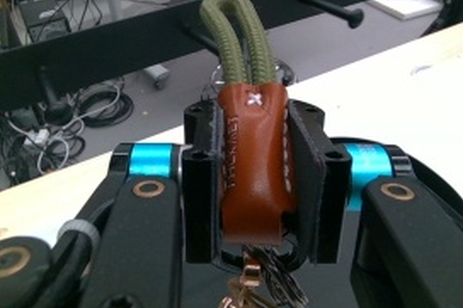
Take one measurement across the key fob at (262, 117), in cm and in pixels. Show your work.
Actual span ≈ 1.7 cm
Edges: (225, 121), (286, 115)
Span in pixels = √((286 − 225)² + (121 − 115)²) = 61 px
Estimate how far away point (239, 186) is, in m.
0.088
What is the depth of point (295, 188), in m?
0.089
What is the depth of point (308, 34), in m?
1.972
